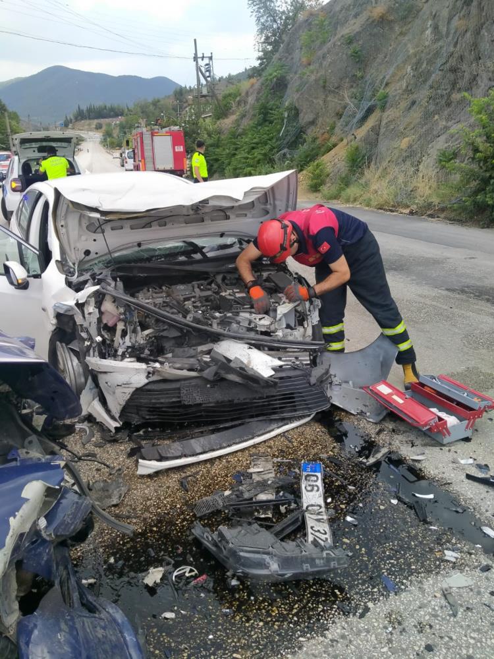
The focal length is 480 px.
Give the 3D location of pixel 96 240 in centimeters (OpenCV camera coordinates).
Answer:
(-121, -71, 389)

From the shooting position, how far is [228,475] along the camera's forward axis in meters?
3.08

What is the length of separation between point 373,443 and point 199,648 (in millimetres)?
1858

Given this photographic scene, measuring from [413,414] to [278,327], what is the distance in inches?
46.2

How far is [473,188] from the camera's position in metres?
10.9

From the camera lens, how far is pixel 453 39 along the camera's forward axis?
15.2m

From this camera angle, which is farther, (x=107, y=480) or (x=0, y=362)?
(x=107, y=480)

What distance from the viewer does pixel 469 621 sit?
81.1 inches

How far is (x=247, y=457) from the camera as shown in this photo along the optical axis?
3.25 metres

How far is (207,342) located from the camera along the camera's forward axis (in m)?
3.67

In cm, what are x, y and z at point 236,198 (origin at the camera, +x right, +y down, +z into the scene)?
(-8, -97, 357)

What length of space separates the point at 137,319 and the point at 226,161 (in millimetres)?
24753

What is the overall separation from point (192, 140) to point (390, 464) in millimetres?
29904

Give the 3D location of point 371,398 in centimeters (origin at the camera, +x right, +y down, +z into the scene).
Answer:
(98, 54, 379)

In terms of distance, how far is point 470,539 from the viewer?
2523mm

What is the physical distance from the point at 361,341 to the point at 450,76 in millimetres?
13382

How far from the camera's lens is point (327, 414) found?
3.79 meters

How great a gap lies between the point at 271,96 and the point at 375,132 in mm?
12599

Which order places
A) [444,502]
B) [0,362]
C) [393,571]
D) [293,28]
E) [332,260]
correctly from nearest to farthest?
1. [0,362]
2. [393,571]
3. [444,502]
4. [332,260]
5. [293,28]

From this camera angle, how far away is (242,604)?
219 centimetres

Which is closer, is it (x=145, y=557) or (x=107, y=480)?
(x=145, y=557)

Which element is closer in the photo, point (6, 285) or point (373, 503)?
point (373, 503)

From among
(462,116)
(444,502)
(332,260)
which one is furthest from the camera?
(462,116)
